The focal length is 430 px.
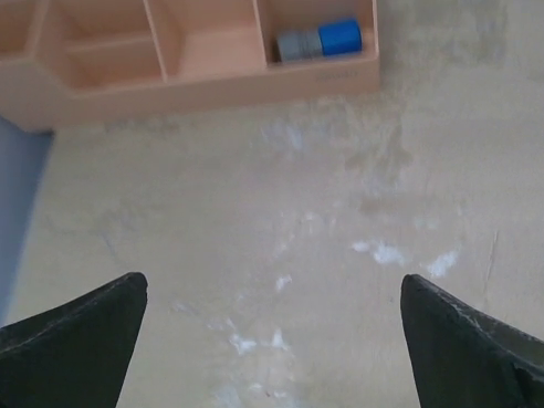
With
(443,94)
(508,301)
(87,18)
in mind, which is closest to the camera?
(508,301)

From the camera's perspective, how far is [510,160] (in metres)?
0.292

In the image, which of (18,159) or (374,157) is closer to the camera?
(374,157)

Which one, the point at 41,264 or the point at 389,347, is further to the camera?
the point at 41,264

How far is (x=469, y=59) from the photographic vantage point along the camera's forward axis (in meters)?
0.331

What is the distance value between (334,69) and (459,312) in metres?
0.246

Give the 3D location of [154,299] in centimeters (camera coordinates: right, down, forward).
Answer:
(-8.5, 6.9, 31.7)

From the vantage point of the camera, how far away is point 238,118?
0.361 metres

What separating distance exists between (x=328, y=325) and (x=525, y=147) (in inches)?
7.33

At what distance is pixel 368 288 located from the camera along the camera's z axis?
28.3 centimetres

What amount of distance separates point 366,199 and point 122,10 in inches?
9.35

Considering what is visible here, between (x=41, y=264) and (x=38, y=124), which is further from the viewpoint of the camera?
(x=38, y=124)

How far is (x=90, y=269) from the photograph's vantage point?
0.340 m

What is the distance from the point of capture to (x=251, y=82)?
33.3 cm

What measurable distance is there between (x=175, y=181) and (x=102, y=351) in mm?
244

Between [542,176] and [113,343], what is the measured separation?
28.6 cm

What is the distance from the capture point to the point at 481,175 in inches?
11.54

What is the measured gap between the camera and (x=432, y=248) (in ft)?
0.926

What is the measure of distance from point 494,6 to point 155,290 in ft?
1.156

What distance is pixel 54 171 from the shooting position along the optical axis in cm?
38.6

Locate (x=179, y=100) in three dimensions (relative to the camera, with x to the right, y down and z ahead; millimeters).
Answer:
(-75, -85, 356)

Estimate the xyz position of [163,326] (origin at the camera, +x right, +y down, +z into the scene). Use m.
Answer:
(-0.077, 0.087, 0.308)

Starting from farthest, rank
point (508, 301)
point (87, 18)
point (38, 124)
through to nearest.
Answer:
point (38, 124) > point (87, 18) > point (508, 301)
